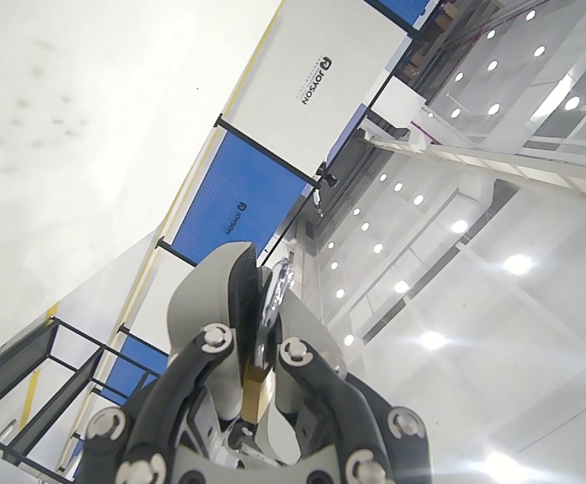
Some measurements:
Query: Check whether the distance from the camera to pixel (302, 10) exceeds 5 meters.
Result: No.
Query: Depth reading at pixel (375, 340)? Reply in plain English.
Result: The distance between the lens and pixel (375, 340) is 9.60 meters.
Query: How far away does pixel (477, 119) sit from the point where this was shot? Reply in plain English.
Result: In this image, the depth of pixel (477, 119) is roughly 10.26 meters.
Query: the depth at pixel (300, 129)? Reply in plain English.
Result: From the lens, pixel (300, 129) is about 2.85 meters away.
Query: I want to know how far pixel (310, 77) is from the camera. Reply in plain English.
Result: The camera depth at pixel (310, 77) is 2.69 meters.
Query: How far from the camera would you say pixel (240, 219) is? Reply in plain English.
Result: The camera depth at pixel (240, 219) is 3.22 meters.
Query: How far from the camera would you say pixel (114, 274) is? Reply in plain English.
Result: The z-distance from the camera to pixel (114, 274) is 2.65 meters.
